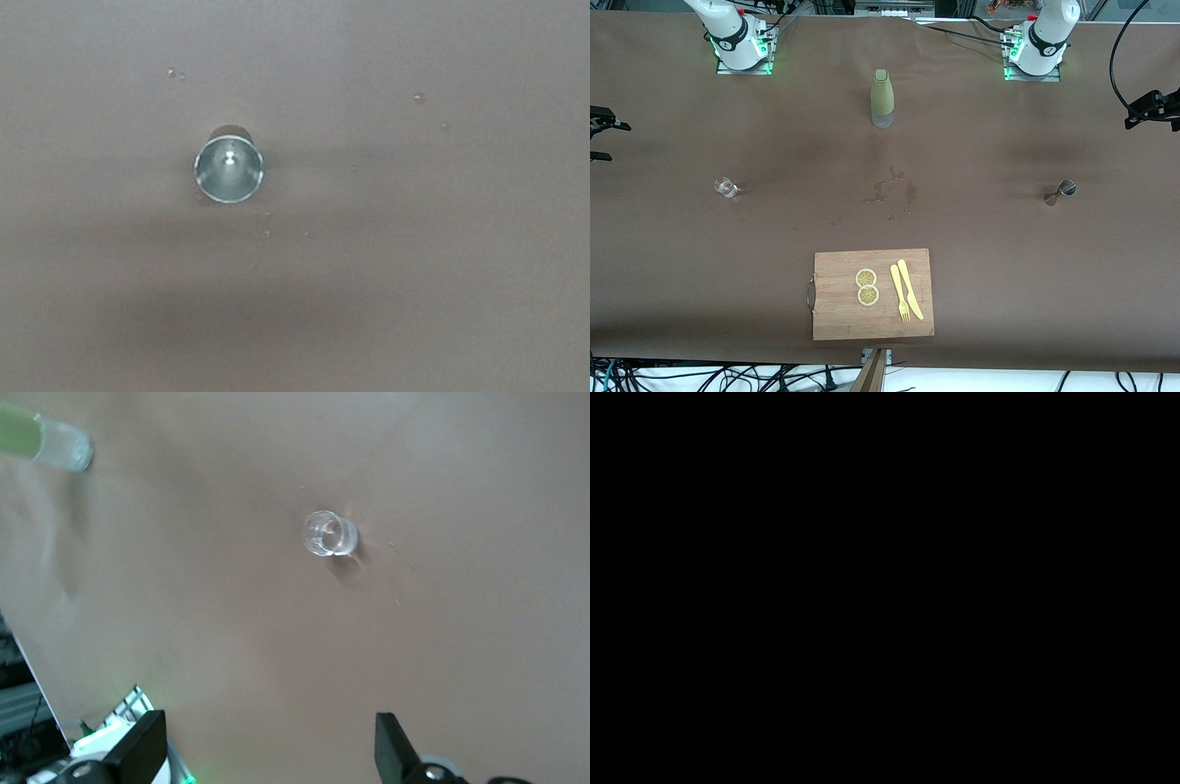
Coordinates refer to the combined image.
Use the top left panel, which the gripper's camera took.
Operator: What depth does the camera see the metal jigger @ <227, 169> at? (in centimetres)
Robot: approximately 53.7 cm
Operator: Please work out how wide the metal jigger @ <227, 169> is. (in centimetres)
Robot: approximately 5.6 cm
